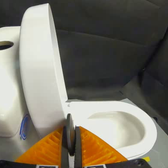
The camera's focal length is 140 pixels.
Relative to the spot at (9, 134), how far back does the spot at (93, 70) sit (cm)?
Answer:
91.7 centimeters
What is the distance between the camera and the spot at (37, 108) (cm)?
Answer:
12.9 centimeters
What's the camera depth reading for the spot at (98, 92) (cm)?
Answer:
123.1 centimeters
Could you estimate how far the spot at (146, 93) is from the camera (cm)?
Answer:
127.1 centimeters
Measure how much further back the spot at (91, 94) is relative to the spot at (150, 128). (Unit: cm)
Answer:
71.0 centimeters
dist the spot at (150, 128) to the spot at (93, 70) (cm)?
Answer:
64.7 centimeters
